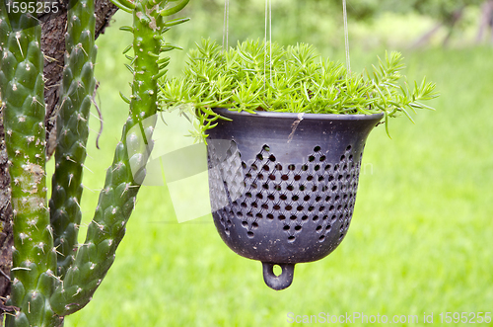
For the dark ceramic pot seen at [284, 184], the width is 19.5 cm.
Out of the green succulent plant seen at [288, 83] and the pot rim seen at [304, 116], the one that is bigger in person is the green succulent plant.
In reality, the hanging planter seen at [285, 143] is 31.1 cm wide.
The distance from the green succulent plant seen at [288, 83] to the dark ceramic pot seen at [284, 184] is 11.9 cm.
